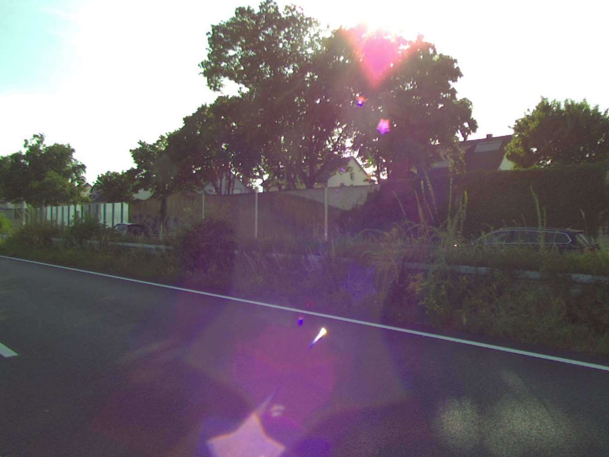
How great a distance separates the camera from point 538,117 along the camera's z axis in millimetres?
19727

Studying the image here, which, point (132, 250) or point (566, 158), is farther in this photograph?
point (566, 158)

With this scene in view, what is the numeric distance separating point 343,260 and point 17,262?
1415 centimetres

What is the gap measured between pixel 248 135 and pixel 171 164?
10833mm

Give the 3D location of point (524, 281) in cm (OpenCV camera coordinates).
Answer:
(306, 71, 618)

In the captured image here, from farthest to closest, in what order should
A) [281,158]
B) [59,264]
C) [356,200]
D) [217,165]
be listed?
[217,165]
[281,158]
[356,200]
[59,264]

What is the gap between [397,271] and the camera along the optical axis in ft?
24.2

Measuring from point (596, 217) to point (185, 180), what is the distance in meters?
31.9

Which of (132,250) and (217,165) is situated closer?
(132,250)

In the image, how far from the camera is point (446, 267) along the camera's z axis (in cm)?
685

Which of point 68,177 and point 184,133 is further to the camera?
point 68,177

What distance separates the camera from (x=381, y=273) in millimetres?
7639

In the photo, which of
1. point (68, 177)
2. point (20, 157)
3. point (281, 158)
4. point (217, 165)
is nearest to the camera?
point (281, 158)

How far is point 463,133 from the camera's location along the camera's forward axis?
23.3 meters

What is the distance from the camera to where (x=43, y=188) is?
64702mm

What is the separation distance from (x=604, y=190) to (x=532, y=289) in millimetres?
12402

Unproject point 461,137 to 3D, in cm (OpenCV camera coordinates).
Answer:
(862, -487, 2426)

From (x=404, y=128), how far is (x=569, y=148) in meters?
7.95

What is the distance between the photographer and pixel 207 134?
3517cm

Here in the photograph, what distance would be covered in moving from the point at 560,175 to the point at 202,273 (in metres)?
13.7

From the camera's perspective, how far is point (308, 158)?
33.4 meters

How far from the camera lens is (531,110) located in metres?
21.3

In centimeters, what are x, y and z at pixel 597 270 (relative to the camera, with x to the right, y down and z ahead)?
(370, 52, 558)
